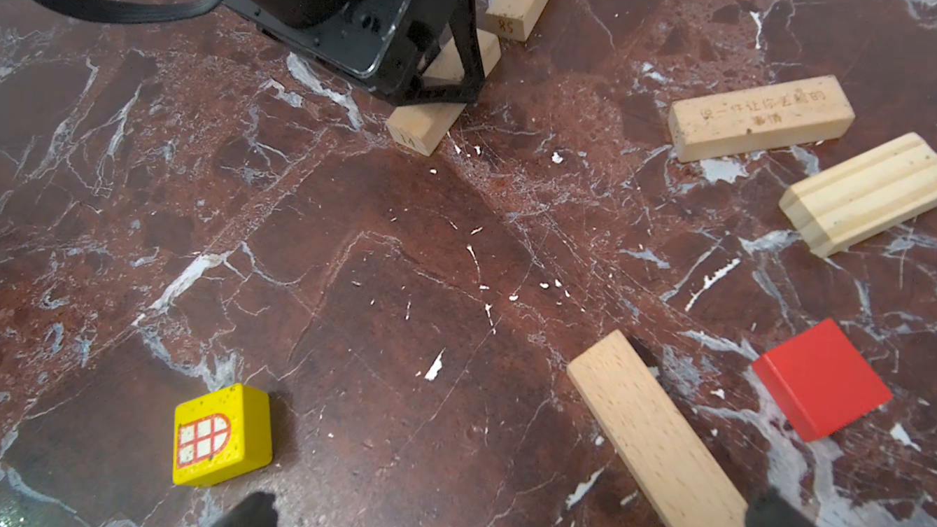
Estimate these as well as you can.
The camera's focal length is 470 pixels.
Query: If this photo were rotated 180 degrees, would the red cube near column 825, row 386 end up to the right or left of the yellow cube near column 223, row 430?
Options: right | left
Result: left
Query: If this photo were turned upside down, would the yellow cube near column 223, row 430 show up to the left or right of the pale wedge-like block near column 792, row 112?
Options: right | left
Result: right
